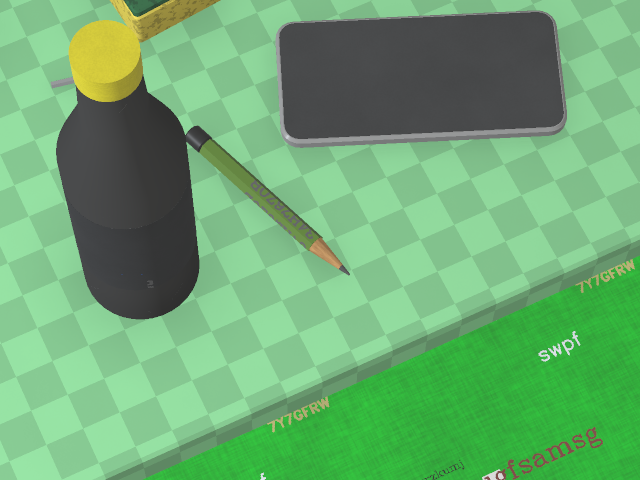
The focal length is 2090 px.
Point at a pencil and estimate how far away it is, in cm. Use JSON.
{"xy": [261, 195], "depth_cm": 108.9}
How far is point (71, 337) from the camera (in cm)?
106.7
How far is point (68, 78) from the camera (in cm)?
112.3
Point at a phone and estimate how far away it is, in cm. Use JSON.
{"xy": [419, 79], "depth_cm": 112.0}
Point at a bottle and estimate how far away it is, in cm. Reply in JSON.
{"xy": [126, 180], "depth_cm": 93.2}
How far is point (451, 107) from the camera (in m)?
1.113
